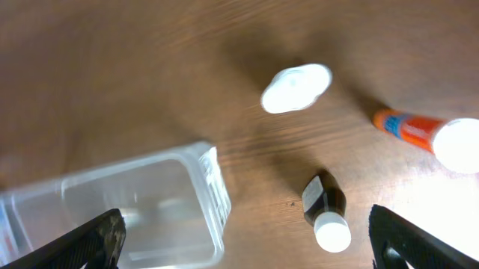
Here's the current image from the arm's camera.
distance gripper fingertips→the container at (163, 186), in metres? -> 0.302 m
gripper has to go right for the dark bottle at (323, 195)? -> Yes
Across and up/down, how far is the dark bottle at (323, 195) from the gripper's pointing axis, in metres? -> Right 0.091 m, down 0.095 m
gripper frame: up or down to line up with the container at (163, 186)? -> Down
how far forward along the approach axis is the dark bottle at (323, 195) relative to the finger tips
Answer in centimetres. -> 13.5 cm
